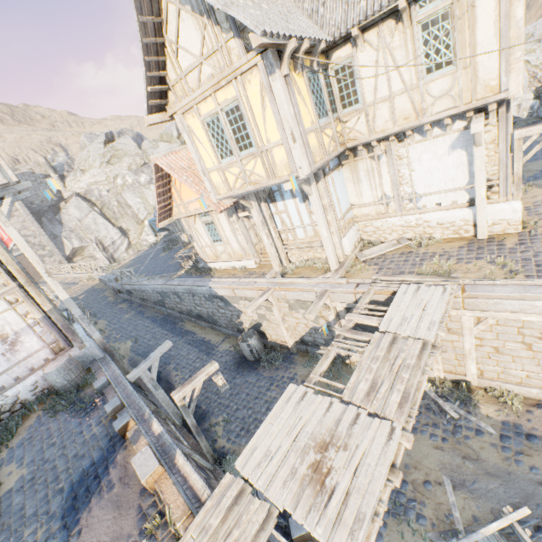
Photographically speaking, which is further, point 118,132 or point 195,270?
point 118,132

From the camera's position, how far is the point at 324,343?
11187 mm

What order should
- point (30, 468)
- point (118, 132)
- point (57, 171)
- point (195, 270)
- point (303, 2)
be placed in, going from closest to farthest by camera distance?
1. point (30, 468)
2. point (303, 2)
3. point (195, 270)
4. point (57, 171)
5. point (118, 132)

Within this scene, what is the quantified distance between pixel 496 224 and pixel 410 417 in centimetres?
749

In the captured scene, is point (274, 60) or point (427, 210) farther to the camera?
point (427, 210)

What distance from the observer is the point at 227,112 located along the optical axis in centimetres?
789

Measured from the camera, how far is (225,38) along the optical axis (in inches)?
265

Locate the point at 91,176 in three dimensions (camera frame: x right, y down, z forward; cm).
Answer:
(-2719, -1436, 4138)

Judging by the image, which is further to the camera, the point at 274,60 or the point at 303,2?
the point at 303,2

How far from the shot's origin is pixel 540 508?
18.7 ft

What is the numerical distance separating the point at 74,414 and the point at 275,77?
11.4 m

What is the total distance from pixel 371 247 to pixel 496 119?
5106mm

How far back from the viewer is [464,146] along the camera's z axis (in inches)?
329

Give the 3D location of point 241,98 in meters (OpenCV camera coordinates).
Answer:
(-0.81, -4.67, 7.40)

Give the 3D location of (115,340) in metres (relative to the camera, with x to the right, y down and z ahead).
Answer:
(-9.58, 4.31, 16.80)

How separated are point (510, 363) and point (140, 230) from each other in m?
43.8

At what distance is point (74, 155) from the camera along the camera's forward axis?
64518 millimetres

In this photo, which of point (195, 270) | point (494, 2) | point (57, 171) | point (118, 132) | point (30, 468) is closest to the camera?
point (494, 2)

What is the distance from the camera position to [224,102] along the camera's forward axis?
7728 mm

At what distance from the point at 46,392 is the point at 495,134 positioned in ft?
56.4

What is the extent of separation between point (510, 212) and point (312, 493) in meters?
9.54

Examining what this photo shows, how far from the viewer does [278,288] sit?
10859 millimetres

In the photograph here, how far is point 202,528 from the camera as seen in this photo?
14.4 feet
